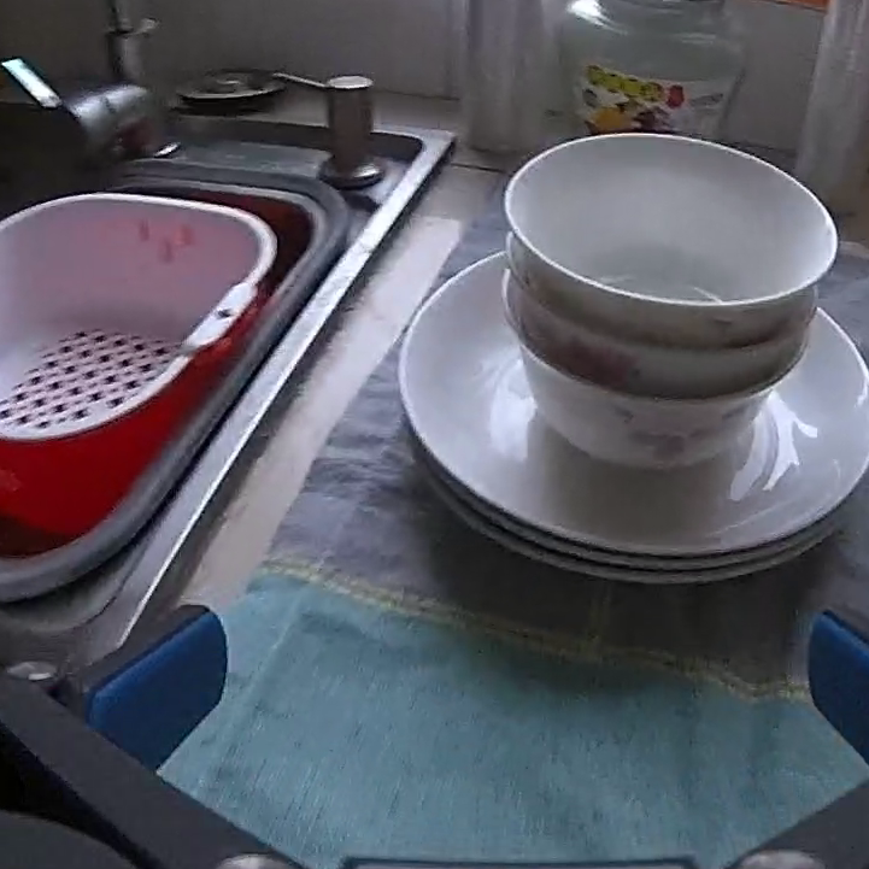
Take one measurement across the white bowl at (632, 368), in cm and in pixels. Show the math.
Actual size ≈ 9.8 cm
Edge pixels: (510, 324), (791, 369)
Size in pixels = √((791 − 510)² + (369 − 324)²) = 285 px
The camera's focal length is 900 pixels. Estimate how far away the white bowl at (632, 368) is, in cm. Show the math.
Distance from the camera = focal length × actual size / size in pixels = 900 × 9.8 / 285 = 30.9 cm
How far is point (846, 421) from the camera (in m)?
0.346
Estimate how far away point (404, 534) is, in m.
0.342
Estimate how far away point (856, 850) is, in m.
0.063
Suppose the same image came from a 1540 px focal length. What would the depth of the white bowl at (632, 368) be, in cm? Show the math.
Distance from the camera = focal length × actual size / size in pixels = 1540 × 9.8 / 285 = 53.0 cm
